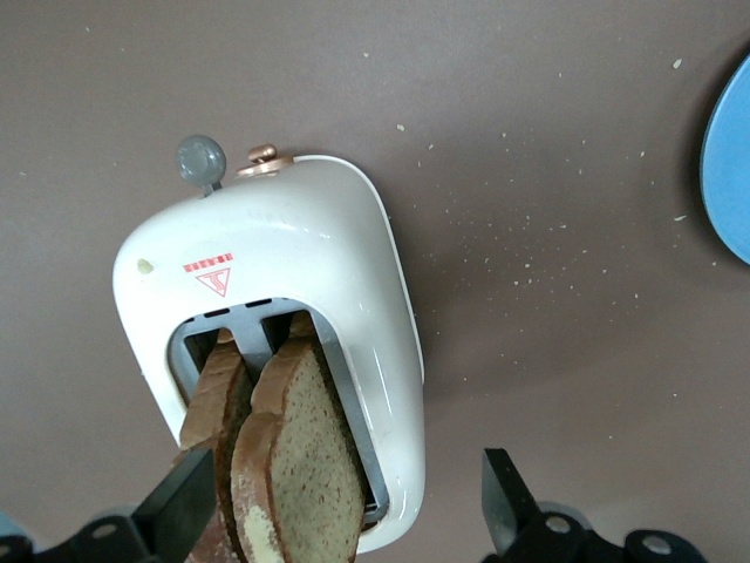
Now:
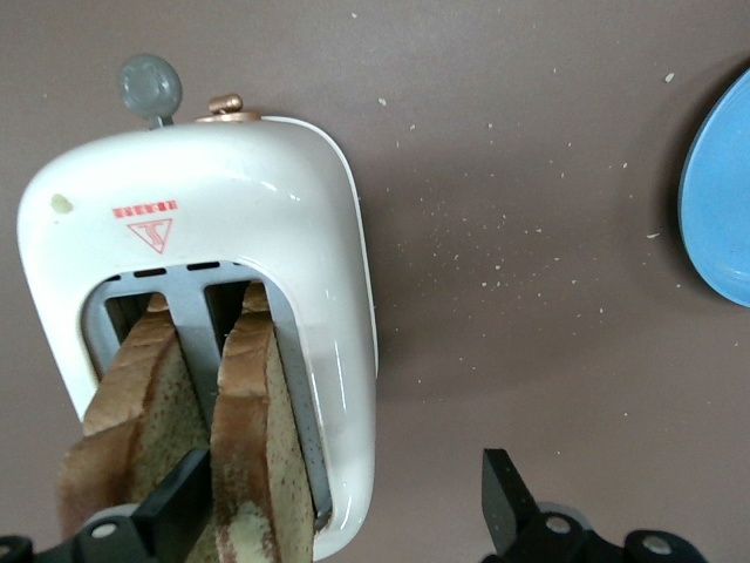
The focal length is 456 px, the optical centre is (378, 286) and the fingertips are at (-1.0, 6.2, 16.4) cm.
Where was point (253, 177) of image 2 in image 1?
[290, 226]
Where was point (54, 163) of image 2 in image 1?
[135, 234]
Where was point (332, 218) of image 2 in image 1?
[361, 248]
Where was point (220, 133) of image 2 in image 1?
[260, 191]
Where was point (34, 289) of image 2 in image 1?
[130, 334]
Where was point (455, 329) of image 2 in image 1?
[493, 327]
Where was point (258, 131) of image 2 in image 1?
[291, 184]
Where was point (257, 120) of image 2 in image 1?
[290, 164]
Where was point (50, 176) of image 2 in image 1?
[134, 245]
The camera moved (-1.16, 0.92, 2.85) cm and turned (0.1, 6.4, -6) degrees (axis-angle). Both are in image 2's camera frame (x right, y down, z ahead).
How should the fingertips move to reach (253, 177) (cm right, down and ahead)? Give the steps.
In image 1: (290, 226)
Lens distortion: small
Corrected for the turn = (290, 226) rotated by (-0.1, -6.4, 6) degrees = (243, 213)
Disparity in y = 213 - 177 = 36 px
Pixels from centre = 213 - 286 = -73 px
Depth = (focal length · move down - pixels from centre · move ahead) / disparity = (456 · 0.92 - (-73) · 2.85) / 36 = (419.52 - (-208.05)) / 36 = 627.57 / 36 = 17.4 cm
Right of the camera = (x - centre x) · depth / focal length = (253 - 378) · 17.4 / 456 = -4.8 cm
Down from the camera = (y - centre y) · depth / focal length = (177 - 286) · 17.4 / 456 = -4.2 cm
Offset = (right, down, depth) - fingertips = (-4.8, -4.2, 17.4) - (-1.0, 6.2, 16.4) = (-3.8, -10.4, 1.0) cm
Between the fingers? no
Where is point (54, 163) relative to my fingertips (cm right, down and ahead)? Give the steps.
In image 1: (135, 234)
Lens distortion: small
Corrected for the turn = (135, 234) rotated by (-0.1, -6.4, 6) degrees = (73, 202)
Disparity in y = 202 - 163 = 39 px
Pixels from centre = 202 - 286 = -84 px
Depth = (focal length · move down - pixels from centre · move ahead) / disparity = (456 · 0.92 - (-84) · 2.85) / 39 = (419.52 - (-239.4)) / 39 = 658.92 / 39 = 16.9 cm
Right of the camera ≈ -12.2 cm
Down from the camera ≈ -4.6 cm
Offset = (right, down, depth) - fingertips = (-12.2, -4.6, 16.9) - (-1.0, 6.2, 16.4) = (-11.2, -10.8, 0.5) cm
Between the fingers? no
